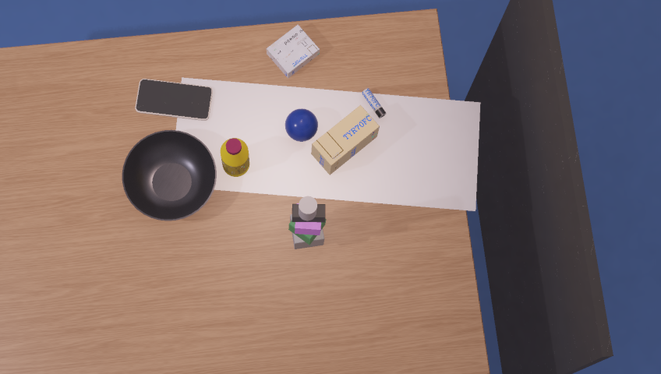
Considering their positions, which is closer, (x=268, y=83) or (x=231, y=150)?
(x=231, y=150)

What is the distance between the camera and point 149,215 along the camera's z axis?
2.331m

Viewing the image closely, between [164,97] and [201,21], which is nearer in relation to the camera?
[164,97]

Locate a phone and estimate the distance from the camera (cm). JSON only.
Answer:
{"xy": [174, 100], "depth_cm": 244.5}

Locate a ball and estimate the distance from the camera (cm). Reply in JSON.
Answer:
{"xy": [301, 125], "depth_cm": 238.2}

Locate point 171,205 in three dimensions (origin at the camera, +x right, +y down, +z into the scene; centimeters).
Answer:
(-31.9, 3.7, 239.1)

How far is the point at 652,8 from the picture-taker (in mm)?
3326

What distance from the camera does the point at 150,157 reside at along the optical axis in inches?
94.57

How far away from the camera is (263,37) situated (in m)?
2.496

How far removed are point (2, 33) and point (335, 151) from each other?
1.297m

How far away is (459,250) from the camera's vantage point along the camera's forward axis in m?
2.397

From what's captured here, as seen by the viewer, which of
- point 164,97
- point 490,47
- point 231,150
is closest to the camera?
point 231,150

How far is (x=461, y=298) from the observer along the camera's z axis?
2.372 metres

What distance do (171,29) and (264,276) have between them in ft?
3.668

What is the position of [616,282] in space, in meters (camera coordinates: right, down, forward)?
(0.749, 0.250, 3.124)

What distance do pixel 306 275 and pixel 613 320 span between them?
1081 millimetres

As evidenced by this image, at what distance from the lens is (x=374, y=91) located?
8.122 feet

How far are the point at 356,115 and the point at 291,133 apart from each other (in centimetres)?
13.6

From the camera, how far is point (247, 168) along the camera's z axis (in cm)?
240.8
